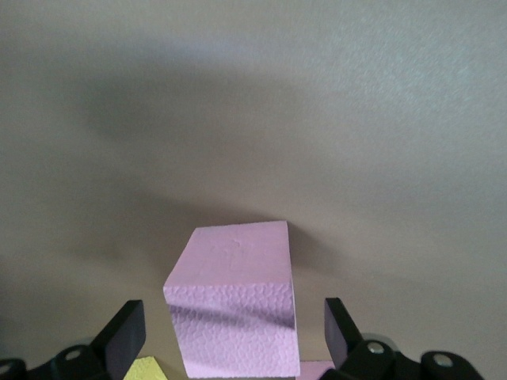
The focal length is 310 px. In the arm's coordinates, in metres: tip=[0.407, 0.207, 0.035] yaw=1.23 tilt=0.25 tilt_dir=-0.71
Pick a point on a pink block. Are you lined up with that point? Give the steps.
Pink block: pixel (234, 305)
Spot straight below the gripper: (235, 302)
Gap right in the image ≈ 0.003 m
Gap up in the image ≈ 0.018 m
Image right, in the arm's axes = (cos(yaw), sin(yaw)) = (cos(1.23), sin(1.23)) = (0.334, 0.942)
Image up, in the arm's axes = (-sin(yaw), cos(yaw)) = (-0.942, 0.334)
Move = gap right * image right + gap up * image up = 0.003 * (0.334, 0.942) + 0.018 * (-0.942, 0.334) = (-0.016, 0.009) m
Target = tip + move = (0.407, 0.207) + (-0.016, 0.009) = (0.391, 0.216) m
Distance to move = sqrt((-0.016)^2 + 0.009^2) = 0.018 m
Lined up (within 0.02 m)? 0.018 < 0.02, so yes
